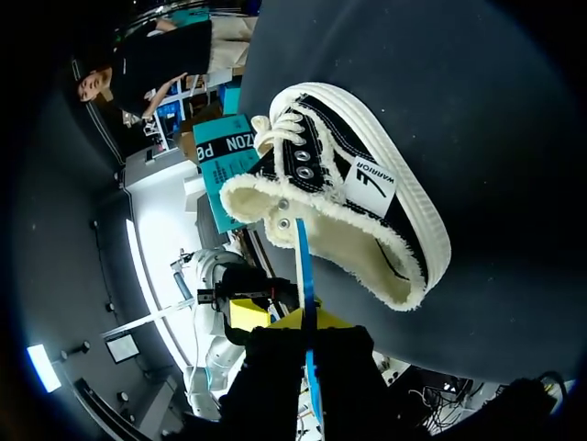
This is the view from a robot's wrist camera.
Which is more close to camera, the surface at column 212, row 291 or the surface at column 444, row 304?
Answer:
the surface at column 444, row 304
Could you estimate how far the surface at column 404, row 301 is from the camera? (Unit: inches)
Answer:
5.2 inches
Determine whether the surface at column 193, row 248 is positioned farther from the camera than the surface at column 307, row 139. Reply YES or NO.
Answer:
YES
